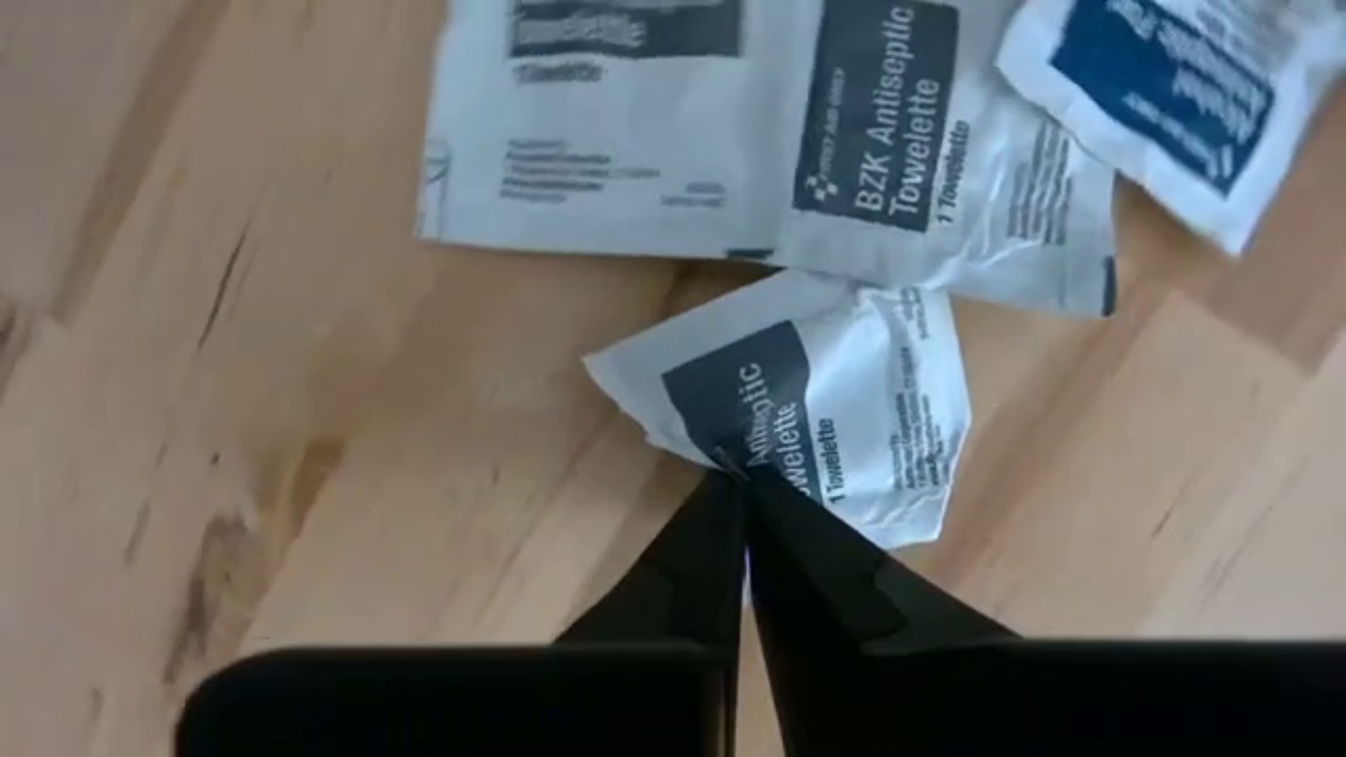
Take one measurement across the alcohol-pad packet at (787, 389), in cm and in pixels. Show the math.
Physical size ≈ 2.6 cm
Edge pixels: (753, 466), (838, 278)
Apparent size = √((838 - 753)² + (466 - 278)²) = 206 px
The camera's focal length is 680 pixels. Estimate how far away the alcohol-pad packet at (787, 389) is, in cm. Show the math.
Depth = focal length · physical size / apparent size = 680 · 2.6 / 206 = 8.6 cm
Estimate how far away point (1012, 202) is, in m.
0.083
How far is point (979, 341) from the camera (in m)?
0.090
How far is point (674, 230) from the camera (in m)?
0.085
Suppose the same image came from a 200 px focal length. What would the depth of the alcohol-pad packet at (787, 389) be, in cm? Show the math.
Depth = focal length · physical size / apparent size = 200 · 2.6 / 206 = 2.5 cm
